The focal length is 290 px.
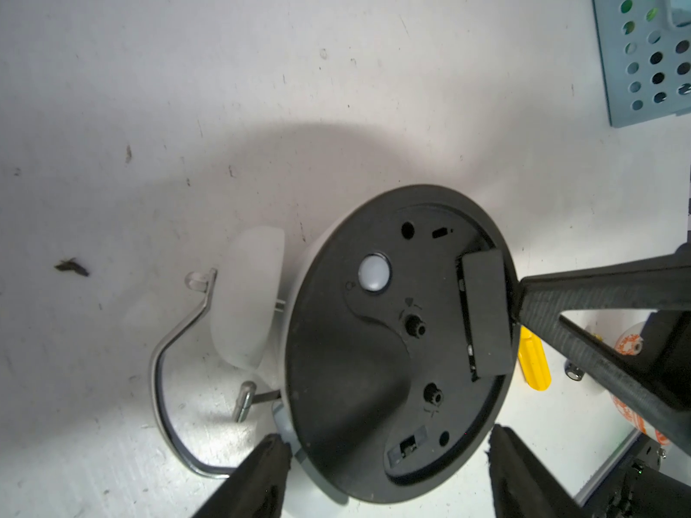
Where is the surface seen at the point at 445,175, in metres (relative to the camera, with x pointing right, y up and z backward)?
(0.068, 0.053, -0.197)

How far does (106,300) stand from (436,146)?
0.19 metres

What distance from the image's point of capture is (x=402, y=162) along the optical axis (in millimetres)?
178

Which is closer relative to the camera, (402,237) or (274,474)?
(274,474)

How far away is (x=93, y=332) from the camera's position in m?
0.11

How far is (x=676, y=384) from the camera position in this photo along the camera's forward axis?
0.10 metres

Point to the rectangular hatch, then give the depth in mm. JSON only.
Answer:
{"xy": [483, 313], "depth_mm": 129}

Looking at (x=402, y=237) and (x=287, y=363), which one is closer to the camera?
(x=287, y=363)

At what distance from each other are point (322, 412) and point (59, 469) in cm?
10.1

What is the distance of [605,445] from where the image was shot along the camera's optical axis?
32.8cm

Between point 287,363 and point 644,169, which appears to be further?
point 644,169

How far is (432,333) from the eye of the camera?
0.12 m

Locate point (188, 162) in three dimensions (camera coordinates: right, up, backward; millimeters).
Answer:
(-65, 37, -123)

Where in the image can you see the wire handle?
(158,372)

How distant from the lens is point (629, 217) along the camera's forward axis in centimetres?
32.3

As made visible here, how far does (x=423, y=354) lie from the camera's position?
0.398 ft

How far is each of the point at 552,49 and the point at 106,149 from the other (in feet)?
1.05

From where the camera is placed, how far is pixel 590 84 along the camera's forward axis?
27.3 cm

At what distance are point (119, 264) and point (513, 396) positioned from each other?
283 millimetres
